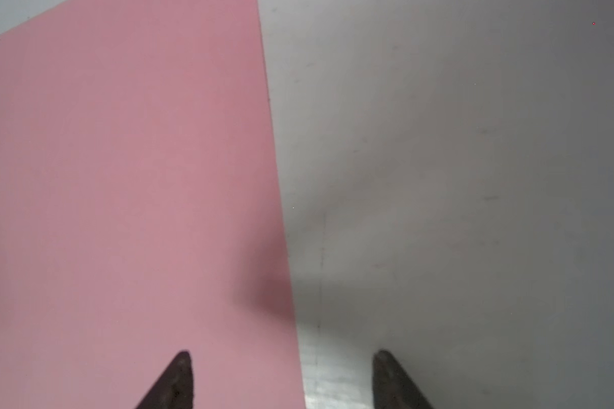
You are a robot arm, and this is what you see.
How far forward must the end effector still travel before its fingertips draw even with the pink paper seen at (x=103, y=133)? Roughly is fine. Don't use digits.
Answer: Sixty-five millimetres
How do I reposition the tool tip sideways and up or down so it's aimed at the pink paper? Roughly is fine. Don't use digits.
Answer: Left by seventy millimetres, then up by forty-two millimetres
